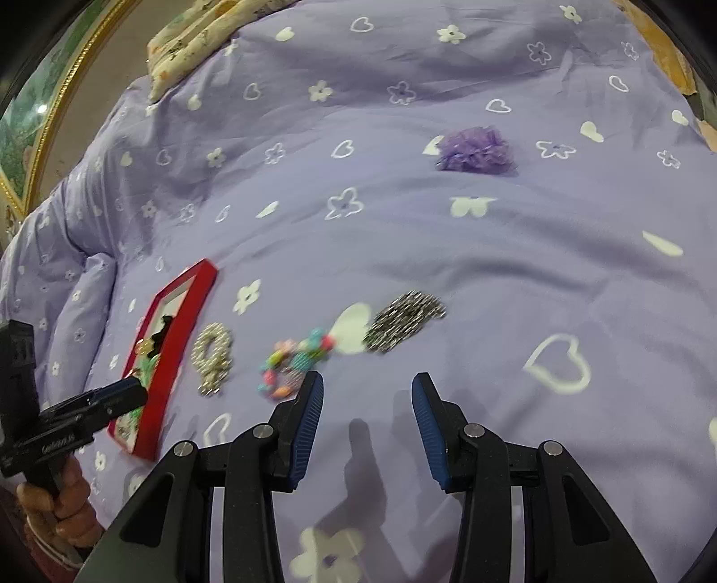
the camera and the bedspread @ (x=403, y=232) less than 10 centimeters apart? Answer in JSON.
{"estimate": false}
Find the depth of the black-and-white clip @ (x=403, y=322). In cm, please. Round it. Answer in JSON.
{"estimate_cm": 18}
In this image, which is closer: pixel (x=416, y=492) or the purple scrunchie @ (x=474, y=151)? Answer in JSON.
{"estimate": "pixel (x=416, y=492)"}
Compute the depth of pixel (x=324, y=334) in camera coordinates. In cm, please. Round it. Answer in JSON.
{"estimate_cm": 20}
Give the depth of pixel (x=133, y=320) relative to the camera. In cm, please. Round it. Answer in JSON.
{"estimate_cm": 46}
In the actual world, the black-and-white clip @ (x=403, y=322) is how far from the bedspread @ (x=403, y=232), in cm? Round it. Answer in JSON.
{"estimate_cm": 8}
